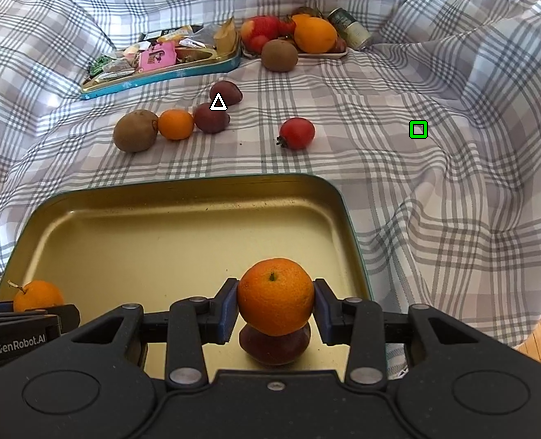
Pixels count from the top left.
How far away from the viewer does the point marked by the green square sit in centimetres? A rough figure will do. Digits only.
33
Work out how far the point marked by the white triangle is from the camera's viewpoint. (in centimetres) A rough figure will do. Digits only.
38
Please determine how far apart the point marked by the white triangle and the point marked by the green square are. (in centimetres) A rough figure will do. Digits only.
26
